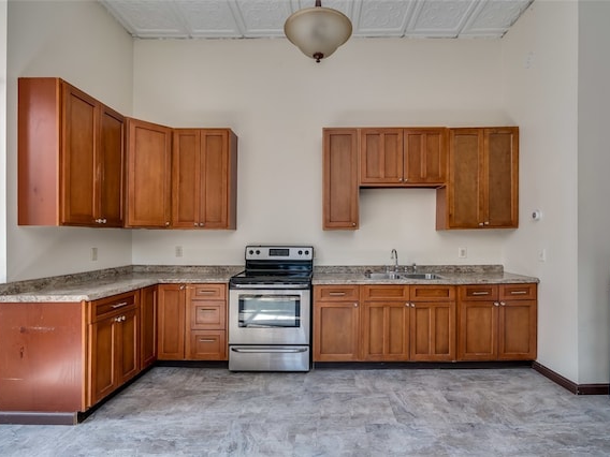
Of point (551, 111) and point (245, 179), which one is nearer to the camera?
point (551, 111)

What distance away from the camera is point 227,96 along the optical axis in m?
4.25

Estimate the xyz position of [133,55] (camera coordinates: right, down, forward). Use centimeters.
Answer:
(-203, -206, 426)

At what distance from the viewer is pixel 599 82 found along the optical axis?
294 centimetres

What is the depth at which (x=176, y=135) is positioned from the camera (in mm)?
3837

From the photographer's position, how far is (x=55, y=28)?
9.92 ft

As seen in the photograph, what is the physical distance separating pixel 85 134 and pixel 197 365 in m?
2.39

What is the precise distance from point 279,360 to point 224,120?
2.78 meters

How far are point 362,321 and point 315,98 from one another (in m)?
2.60

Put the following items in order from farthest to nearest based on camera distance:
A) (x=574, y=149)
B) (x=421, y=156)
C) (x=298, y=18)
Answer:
(x=421, y=156) > (x=574, y=149) > (x=298, y=18)

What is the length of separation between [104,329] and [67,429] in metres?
0.69

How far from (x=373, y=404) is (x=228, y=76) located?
3.80 metres

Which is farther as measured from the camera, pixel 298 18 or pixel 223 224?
pixel 223 224

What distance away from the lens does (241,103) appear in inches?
167

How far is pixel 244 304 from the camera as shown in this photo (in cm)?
354

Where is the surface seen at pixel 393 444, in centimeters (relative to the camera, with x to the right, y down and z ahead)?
(58, 141, 230)

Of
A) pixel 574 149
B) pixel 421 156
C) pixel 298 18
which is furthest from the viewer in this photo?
pixel 421 156

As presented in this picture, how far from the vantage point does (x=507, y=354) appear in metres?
3.50

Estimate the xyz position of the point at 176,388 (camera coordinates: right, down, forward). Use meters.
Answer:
(-1.13, 1.42, 3.17)

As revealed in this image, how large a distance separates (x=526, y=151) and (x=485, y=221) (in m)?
0.82

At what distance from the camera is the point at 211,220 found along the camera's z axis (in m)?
3.86

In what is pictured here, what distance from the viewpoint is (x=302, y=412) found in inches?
107

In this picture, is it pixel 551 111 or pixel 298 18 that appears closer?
pixel 298 18
